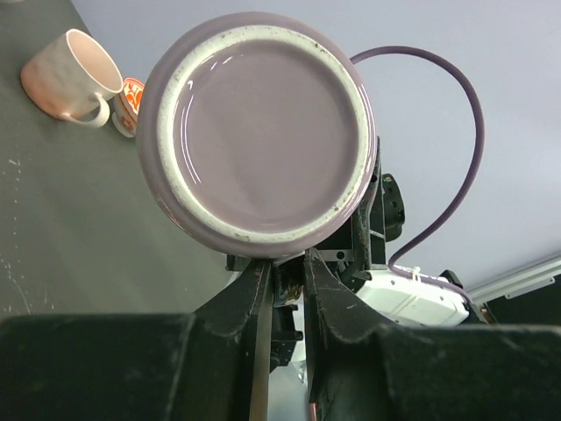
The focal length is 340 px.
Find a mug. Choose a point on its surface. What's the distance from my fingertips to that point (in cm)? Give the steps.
Where the fingertips would meet: pixel (287, 255), depth ~ 14.9 cm
Mug: pixel (71, 79), depth ~ 41.5 cm
Ahead = object depth - fingertip depth = 41.5 - 14.9 = 26.6 cm
Right of the fingertips ~ -26.3 cm
Down from the fingertips ~ -18.1 cm
Straight-line distance = sqrt(ahead**2 + right**2 + down**2) = sqrt(26.6**2 + (-26.3)**2 + (-18.1)**2) = 41.6 cm
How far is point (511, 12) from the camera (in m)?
0.618
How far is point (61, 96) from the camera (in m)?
0.427
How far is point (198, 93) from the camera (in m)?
0.102
